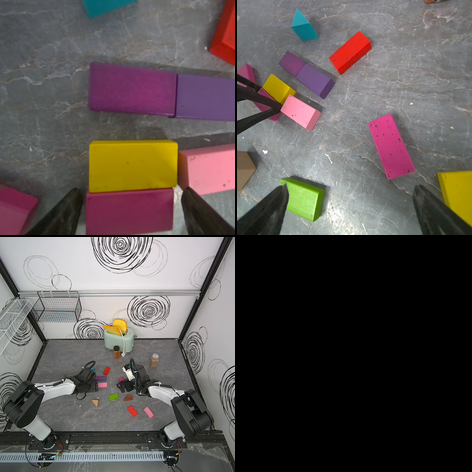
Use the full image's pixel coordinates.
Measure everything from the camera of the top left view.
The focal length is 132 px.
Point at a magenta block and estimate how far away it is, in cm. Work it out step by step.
Location: (129, 211)
Endpoints: (86, 214), (173, 210)
Apparent size = √((173 - 86)² + (214 - 210)²) = 87 px
Actual size ≈ 5.9 cm
Distance from the camera = focal length × actual size / apparent size = 132 × 5.9 / 87 = 9.0 cm
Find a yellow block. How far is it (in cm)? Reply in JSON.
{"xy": [133, 165], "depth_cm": 8.8}
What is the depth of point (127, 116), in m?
0.101
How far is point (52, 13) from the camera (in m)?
0.092
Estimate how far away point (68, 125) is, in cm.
9.5
